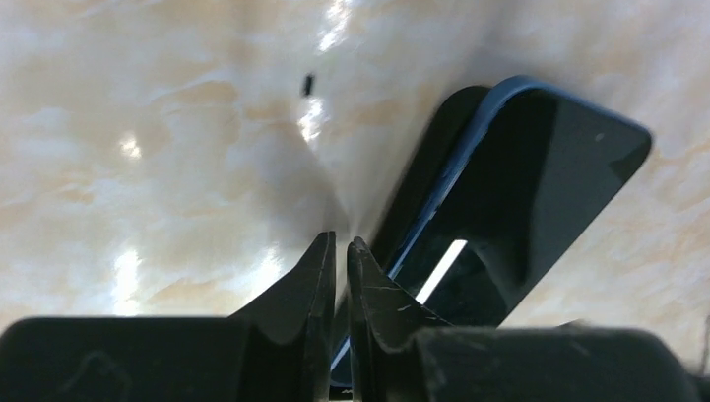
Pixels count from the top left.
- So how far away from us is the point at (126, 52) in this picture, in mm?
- 95mm
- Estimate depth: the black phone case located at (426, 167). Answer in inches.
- 5.7in
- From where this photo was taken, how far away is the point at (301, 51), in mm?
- 111mm
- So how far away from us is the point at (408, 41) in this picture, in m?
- 0.120m
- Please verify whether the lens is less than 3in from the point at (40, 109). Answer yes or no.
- No
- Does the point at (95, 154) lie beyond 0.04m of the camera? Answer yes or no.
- Yes
